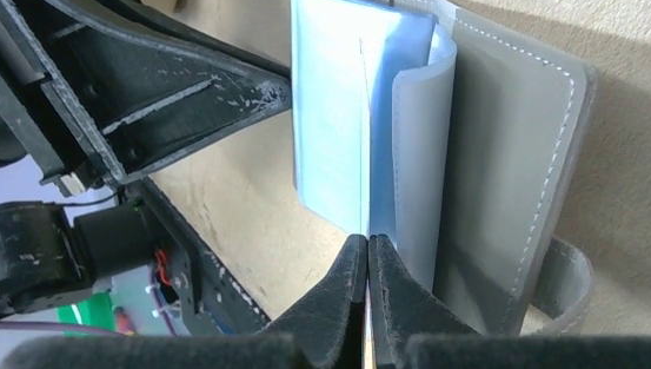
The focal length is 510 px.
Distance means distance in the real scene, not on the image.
straight-line distance pixel (411, 64) to pixel (339, 303) ... 9.3 cm.
straight-line distance pixel (371, 97) to pixel (612, 268) ... 9.1 cm.
straight-line distance pixel (244, 277) to pixel (502, 298) ... 25.5 cm.
range to pixel (371, 97) ... 17.1 cm.
pixel (485, 59) or pixel (244, 277) in front ... Pixel (485, 59).
distance from camera to pixel (612, 268) ... 13.6 cm.
depth order pixel (411, 64) vs pixel (339, 303) - farther ... Pixel (411, 64).
